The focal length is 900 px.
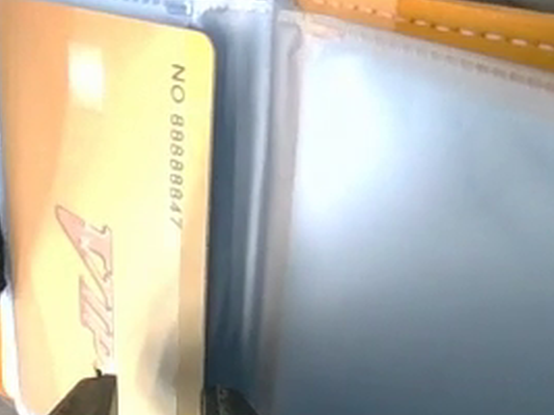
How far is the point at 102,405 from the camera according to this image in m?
0.128

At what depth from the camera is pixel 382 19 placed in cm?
11.9

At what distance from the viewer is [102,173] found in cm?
14.7

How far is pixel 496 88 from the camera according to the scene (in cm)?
10.6

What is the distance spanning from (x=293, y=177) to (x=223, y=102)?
15mm

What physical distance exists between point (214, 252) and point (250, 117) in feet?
0.070

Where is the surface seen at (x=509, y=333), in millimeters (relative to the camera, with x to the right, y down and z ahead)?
(27, 15, 109)

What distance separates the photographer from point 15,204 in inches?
6.65

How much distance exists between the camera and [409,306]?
0.117 meters

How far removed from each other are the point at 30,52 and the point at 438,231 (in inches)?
3.15

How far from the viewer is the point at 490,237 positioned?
0.108 meters

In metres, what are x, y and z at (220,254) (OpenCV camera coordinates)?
(-0.009, 0.007, 0.136)

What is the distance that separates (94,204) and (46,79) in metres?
0.023

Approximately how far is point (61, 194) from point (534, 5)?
0.084 metres

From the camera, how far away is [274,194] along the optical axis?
12.8 cm

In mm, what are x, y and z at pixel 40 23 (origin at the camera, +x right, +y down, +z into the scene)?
(-40, -31, 150)

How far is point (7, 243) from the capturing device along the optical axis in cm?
17.5
